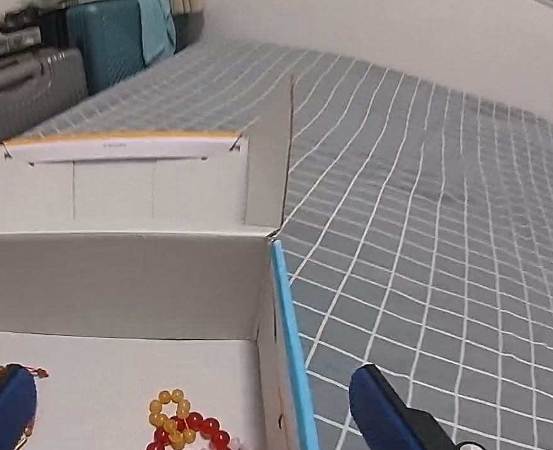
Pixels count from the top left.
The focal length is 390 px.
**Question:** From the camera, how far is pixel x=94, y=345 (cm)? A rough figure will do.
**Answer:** That's 31 centimetres.

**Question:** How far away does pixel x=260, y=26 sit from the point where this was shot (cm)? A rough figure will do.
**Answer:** Maybe 119 centimetres.

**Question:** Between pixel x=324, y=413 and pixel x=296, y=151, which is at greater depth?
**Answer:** I'd go with pixel x=296, y=151.

